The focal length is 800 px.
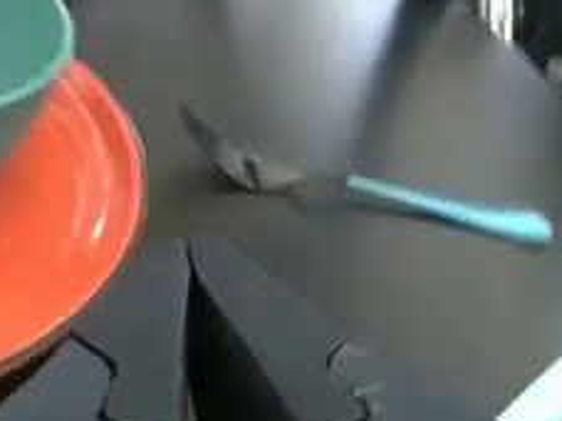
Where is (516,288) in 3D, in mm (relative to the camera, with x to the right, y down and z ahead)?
(107, 35, 410)

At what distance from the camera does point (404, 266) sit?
0.394 meters

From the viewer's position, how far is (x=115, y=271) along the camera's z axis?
0.949 feet

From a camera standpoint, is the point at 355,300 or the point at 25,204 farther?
the point at 355,300

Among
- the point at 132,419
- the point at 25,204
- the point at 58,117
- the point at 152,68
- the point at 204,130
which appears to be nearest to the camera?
the point at 132,419

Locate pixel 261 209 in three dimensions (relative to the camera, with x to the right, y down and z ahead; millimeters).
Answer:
(-11, -1, 390)

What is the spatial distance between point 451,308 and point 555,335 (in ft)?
0.160

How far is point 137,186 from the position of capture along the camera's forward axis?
1.055 feet

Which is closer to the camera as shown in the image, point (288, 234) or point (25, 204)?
point (25, 204)

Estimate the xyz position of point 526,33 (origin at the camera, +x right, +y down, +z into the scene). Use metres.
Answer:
(0.225, -0.169, 0.803)

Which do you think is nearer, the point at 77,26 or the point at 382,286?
the point at 382,286

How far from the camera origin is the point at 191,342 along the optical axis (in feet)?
0.285

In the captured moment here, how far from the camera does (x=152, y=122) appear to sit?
0.411 meters

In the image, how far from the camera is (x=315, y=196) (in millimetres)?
413

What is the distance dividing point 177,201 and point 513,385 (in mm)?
159

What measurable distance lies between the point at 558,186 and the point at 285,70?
0.553 ft

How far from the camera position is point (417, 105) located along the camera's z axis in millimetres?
522

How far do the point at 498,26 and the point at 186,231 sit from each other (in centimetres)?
41.4

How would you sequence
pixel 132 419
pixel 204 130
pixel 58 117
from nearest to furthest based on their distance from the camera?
pixel 132 419, pixel 58 117, pixel 204 130

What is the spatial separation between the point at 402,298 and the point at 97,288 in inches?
5.95

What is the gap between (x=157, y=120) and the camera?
0.415 meters

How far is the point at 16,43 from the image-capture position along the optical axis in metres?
0.314

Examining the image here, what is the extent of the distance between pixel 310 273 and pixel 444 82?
24.3 centimetres
